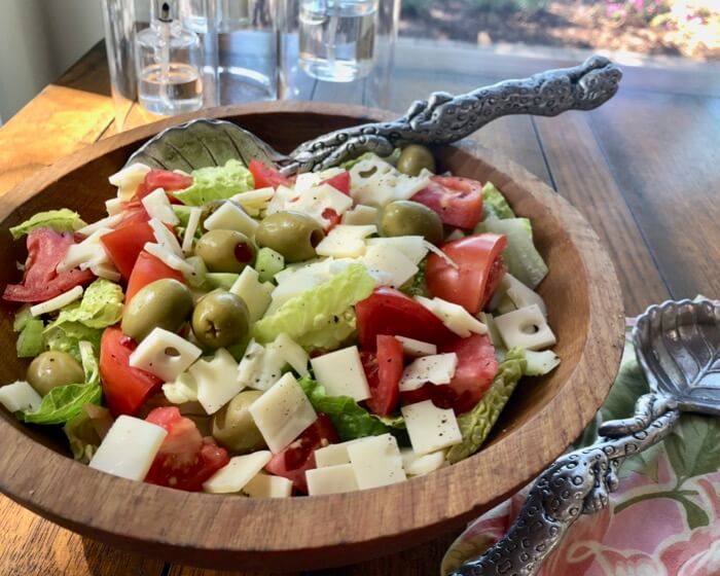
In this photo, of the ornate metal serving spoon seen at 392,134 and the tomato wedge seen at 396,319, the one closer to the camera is the tomato wedge.
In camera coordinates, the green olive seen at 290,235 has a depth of fifty centimetres.
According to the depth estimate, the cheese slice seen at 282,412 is forty-four centimetres from the camera.
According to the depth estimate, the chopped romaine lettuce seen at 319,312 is forty-six centimetres from the camera.
